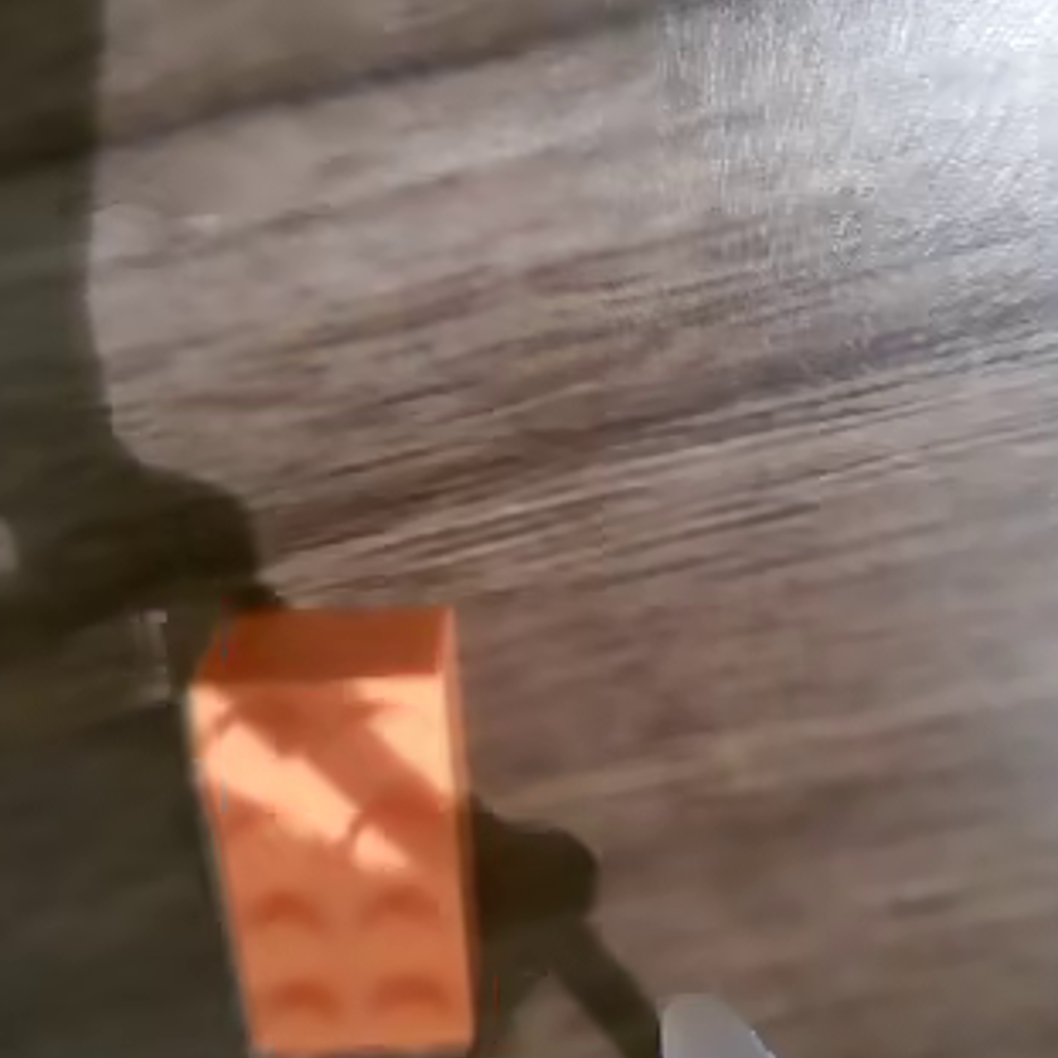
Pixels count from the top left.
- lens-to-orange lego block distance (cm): 7.4
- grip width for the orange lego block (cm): 1.7
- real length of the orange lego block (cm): 3.2
